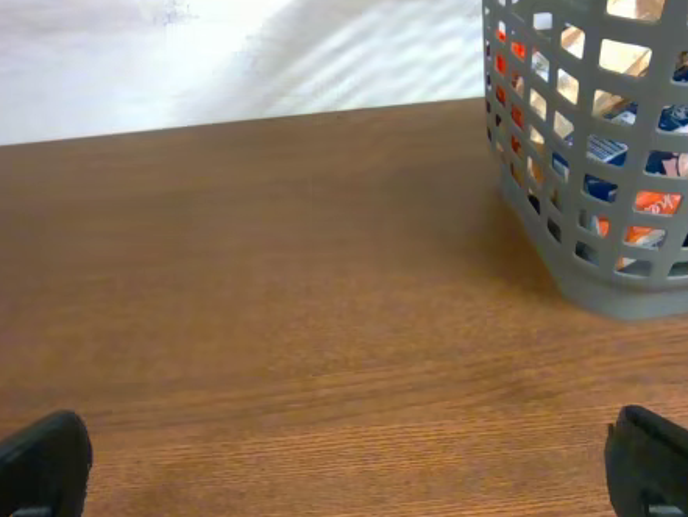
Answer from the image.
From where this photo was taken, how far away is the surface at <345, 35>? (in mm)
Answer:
Around 555 mm
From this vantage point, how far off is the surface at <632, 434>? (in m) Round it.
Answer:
Around 0.09 m
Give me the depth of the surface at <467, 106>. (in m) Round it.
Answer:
Around 0.59 m
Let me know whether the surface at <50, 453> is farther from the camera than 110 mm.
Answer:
Nope
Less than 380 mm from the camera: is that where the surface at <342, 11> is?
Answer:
Nope
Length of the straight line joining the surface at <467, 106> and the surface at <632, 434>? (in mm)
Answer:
Around 549 mm
